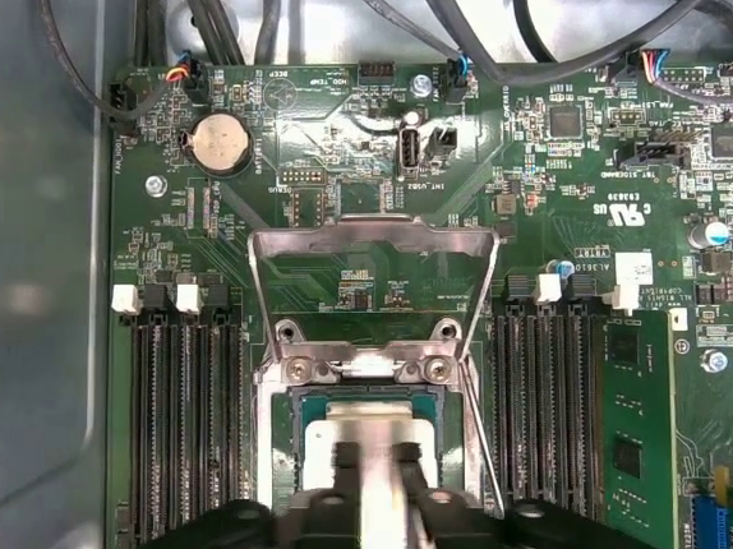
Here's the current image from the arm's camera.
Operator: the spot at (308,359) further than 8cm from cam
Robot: yep
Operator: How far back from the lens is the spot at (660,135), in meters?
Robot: ~0.182m
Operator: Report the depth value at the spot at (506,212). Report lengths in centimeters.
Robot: ~17.7cm
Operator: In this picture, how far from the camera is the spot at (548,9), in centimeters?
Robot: ~19.9cm
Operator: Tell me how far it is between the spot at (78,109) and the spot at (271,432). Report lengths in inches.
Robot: ~4.9in
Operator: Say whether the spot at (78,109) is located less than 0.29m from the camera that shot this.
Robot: yep
